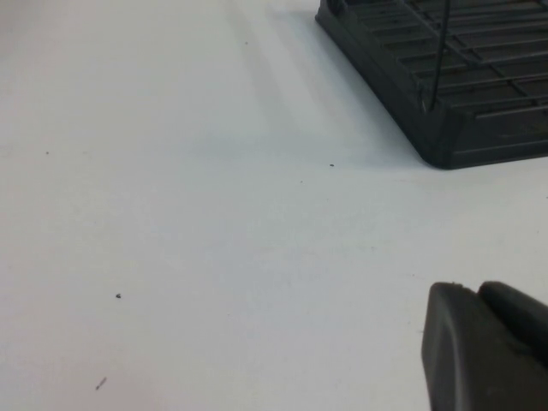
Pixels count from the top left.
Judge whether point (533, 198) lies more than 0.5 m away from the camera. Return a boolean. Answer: False
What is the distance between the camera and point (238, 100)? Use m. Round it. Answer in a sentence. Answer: Point (238, 100) appears at a camera distance of 0.45 m.
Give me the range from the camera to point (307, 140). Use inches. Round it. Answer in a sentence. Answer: The range from the camera to point (307, 140) is 16 in.
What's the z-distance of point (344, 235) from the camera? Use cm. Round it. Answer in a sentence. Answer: Looking through the camera, point (344, 235) is about 32 cm away.
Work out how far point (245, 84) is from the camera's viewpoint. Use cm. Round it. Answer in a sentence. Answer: In camera coordinates, point (245, 84) has a depth of 47 cm.
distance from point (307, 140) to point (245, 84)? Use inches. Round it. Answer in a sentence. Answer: The distance from point (307, 140) to point (245, 84) is 4 in.
